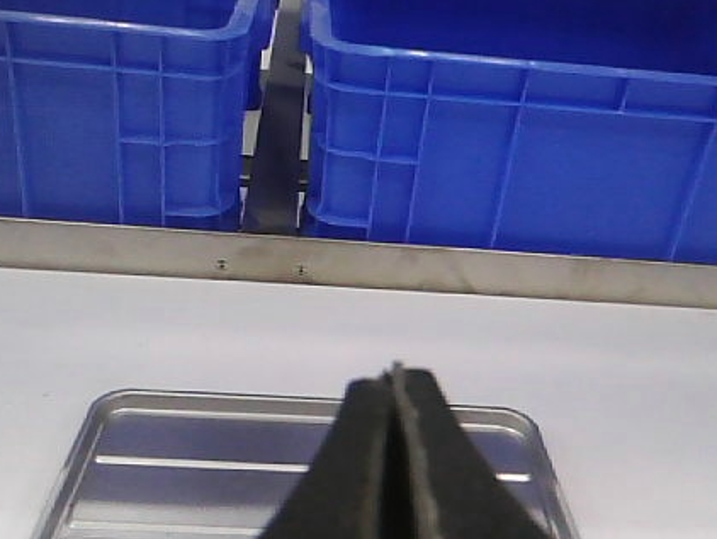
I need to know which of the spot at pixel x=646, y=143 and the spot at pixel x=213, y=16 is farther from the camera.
the spot at pixel x=213, y=16
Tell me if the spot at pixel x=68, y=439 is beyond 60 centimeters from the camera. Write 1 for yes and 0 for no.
0
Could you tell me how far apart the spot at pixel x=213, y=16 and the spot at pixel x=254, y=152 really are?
18.2 centimeters
